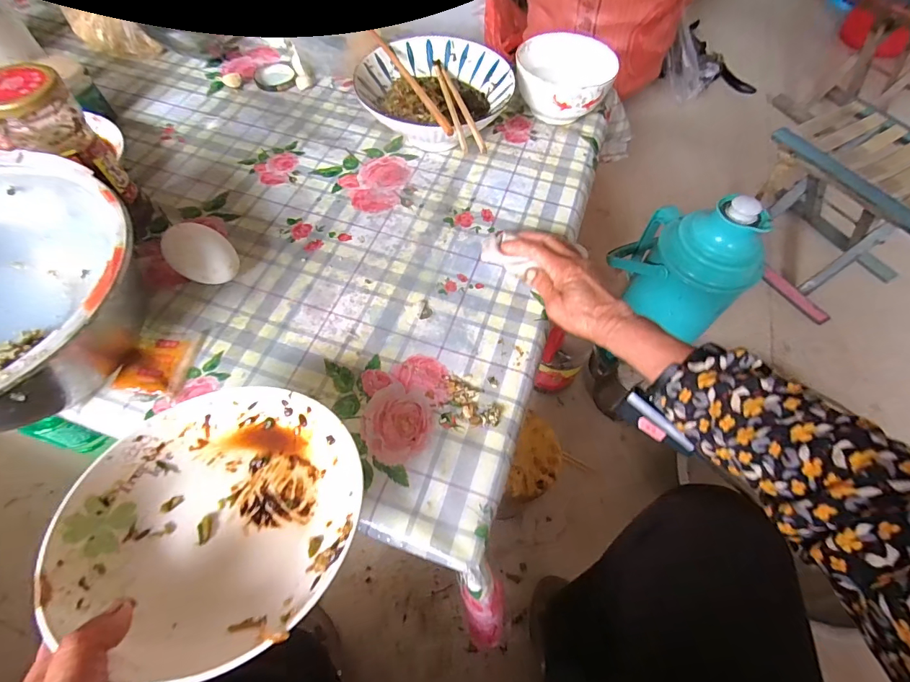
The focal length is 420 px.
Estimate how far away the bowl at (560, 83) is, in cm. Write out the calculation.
Edge pixels: (515, 70), (618, 70)
True size ≈ 13.8 cm
Size in pixels = 618 − 515 = 103 px
Depth = focal length × true size / size in pixels = 420 × 13.8 / 103 = 56.3 cm
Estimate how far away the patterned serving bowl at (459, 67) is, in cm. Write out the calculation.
Edge pixels: (353, 87), (515, 87)
True size ≈ 20.7 cm
Size in pixels = 515 − 353 = 162 px
Depth = focal length × true size / size in pixels = 420 × 20.7 / 162 = 53.7 cm
